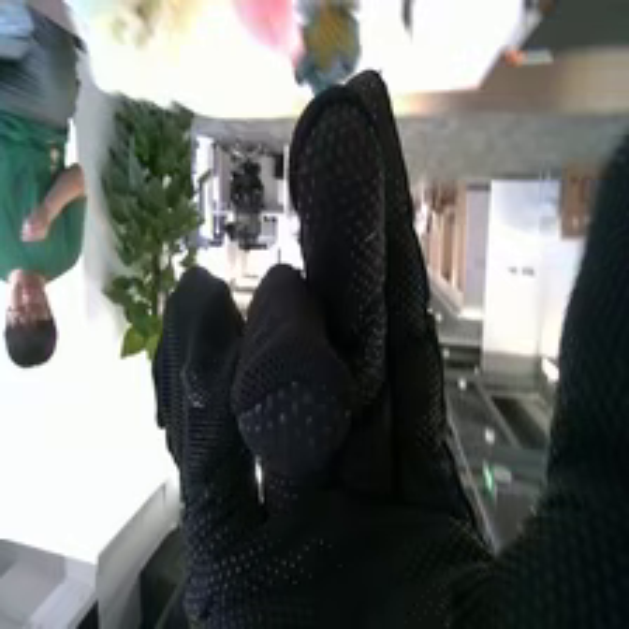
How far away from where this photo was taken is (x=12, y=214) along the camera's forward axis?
150.5cm

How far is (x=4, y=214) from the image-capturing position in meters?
1.489

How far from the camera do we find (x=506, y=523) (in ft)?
10.664

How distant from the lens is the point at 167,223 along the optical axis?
9.206 ft

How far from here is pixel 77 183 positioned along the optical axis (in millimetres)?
1728

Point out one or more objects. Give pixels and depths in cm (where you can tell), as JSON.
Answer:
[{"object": "leafy green plant", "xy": [147, 212], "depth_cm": 271.3}, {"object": "pink flower", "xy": [268, 21]}, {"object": "blue-yellow flower", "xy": [327, 46]}]
